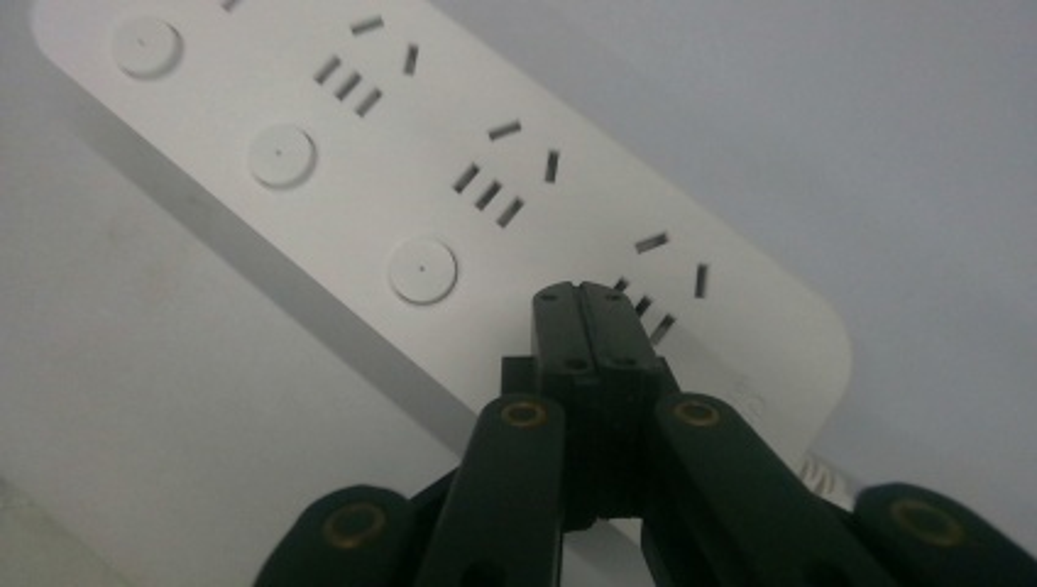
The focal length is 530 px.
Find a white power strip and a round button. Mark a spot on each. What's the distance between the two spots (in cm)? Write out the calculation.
White power strip: pixel (443, 194), depth ≈ 11.8 cm
Round button: pixel (421, 265), depth ≈ 11.5 cm
Gap in the image plane ≈ 1.6 cm
Depth gap = 11.8 - 11.5 = 0.3 cm
Distance = √(gap in the image plane² + depth gap²) = √(1.6² + 0.3²) = 1.6 cm
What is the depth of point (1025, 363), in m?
0.148
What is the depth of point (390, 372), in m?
0.144
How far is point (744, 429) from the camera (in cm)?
6.8
